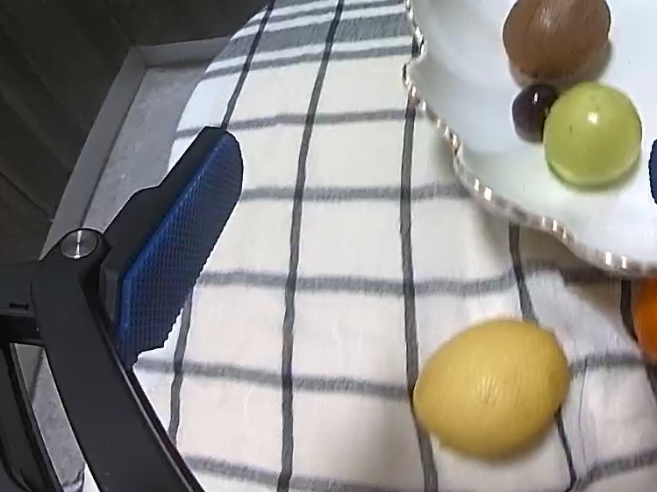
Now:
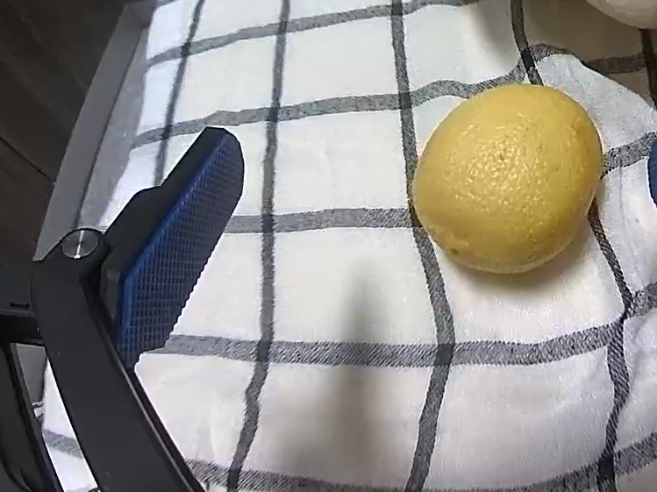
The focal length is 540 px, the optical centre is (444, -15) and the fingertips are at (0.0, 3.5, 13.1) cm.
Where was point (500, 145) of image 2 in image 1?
[485, 391]
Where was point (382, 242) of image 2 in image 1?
[384, 410]
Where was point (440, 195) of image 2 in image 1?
[436, 416]
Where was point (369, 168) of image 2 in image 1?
[375, 349]
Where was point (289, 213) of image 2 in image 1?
[306, 375]
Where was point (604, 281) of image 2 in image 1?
[559, 461]
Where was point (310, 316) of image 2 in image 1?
[323, 460]
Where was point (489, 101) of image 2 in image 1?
[482, 341]
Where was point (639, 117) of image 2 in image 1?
[605, 338]
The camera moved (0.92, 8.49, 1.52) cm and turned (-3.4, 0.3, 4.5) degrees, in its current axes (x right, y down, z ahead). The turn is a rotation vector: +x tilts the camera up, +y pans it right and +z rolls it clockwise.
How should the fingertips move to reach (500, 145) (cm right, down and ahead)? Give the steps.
In image 1: (485, 391)
Lens distortion: too large to triangulate
Depth by eye: about 13.8 cm
Right of the camera = (x - centre x) * depth / focal length = (500 - 444) * 13.8 / 540 = 1.4 cm
Down from the camera = (y - centre y) * depth / focal length = (145 - (-15)) * 13.8 / 540 = 4.1 cm
From the fingertips = (right, down, depth) - fingertips = (1.4, 4.1, 13.8) - (0.0, 3.5, 13.1) = (1.4, 0.6, 0.7) cm
Between the fingers? maybe
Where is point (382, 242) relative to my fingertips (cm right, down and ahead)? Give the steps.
In image 1: (384, 410)
Lens distortion: too large to triangulate
Depth by eye: about 17.6 cm
Right of the camera: about -2.2 cm
Down from the camera: about 9.1 cm
From the fingertips = (right, down, depth) - fingertips = (-2.2, 9.1, 17.6) - (0.0, 3.5, 13.1) = (-2.2, 5.6, 4.5) cm
Between the fingers? no
